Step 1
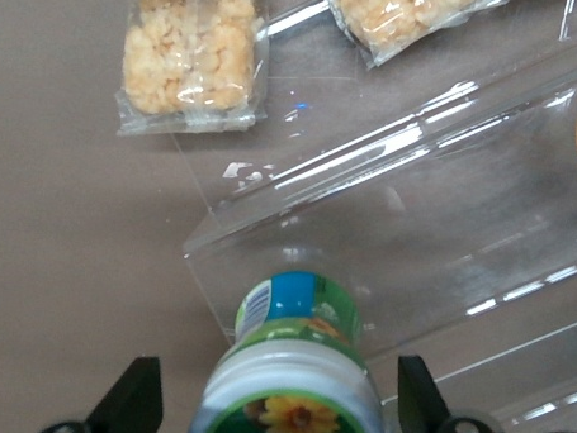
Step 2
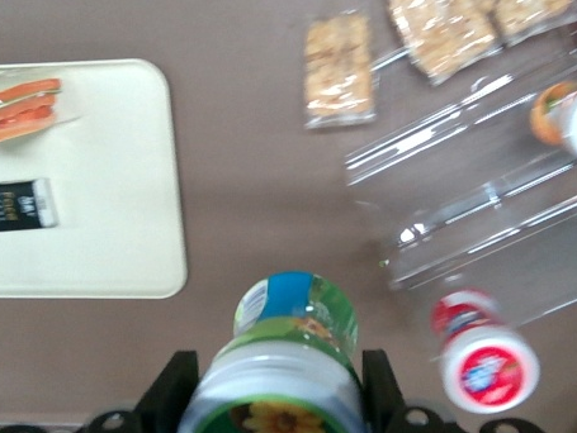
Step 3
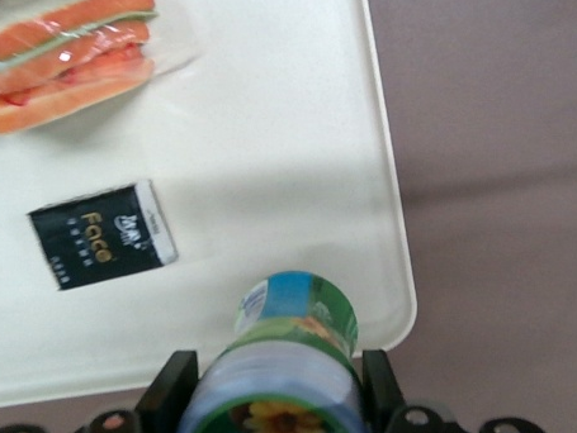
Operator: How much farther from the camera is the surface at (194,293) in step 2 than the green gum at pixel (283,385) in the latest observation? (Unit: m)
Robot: 0.454 m
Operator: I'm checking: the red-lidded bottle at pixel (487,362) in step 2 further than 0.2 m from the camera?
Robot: yep
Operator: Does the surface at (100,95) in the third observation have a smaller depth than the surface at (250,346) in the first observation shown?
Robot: nope
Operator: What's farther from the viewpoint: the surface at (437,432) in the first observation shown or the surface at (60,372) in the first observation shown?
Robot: the surface at (60,372) in the first observation shown
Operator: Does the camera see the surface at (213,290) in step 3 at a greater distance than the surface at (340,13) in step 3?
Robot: yep
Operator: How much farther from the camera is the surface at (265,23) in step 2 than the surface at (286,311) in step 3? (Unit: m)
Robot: 0.323 m
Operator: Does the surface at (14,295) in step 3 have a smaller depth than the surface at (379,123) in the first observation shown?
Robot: nope
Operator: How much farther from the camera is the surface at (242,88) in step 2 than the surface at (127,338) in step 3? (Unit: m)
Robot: 0.155 m
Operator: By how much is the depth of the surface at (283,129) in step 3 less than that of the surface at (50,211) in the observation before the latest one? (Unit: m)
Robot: 0.261 m
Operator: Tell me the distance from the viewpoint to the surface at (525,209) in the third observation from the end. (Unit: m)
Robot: 0.278 m
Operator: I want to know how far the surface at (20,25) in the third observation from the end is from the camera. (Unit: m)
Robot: 0.278 m
